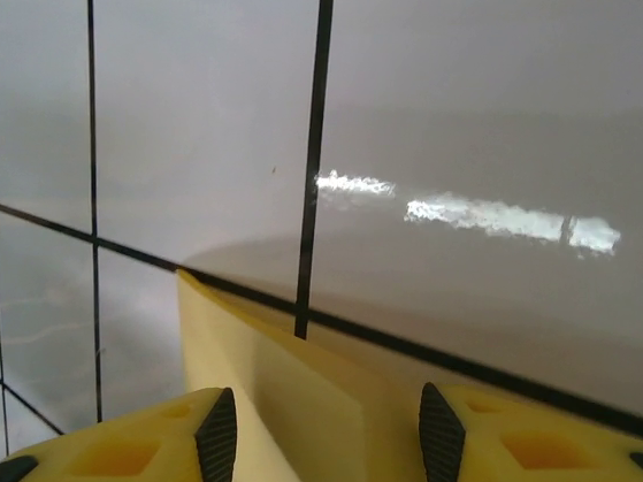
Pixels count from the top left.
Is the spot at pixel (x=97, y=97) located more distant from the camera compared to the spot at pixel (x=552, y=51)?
Yes.
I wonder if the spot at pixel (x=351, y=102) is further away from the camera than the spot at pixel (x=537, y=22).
Yes.
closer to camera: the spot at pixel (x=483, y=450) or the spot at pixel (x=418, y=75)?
The spot at pixel (x=483, y=450).
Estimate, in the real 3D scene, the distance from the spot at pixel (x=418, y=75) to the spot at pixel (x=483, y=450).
Approx. 6.9 cm.
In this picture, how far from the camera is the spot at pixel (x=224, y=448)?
Approx. 8.8 cm.
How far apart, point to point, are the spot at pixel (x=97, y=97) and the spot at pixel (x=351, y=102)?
Approx. 10.5 cm.
